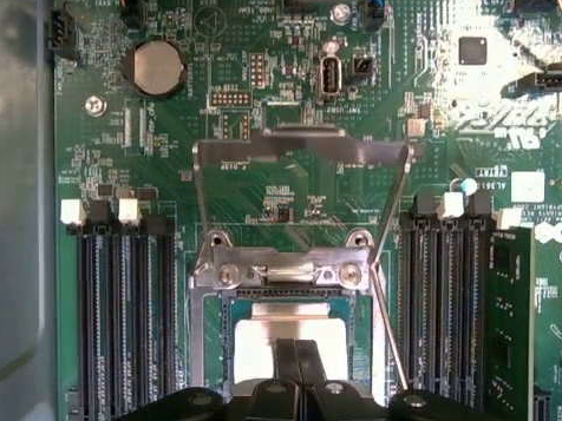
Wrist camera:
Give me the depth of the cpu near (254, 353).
6.9 inches.
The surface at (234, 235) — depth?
7.2 inches.
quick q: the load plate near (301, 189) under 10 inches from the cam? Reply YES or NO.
YES.
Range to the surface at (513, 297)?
6.5 inches.
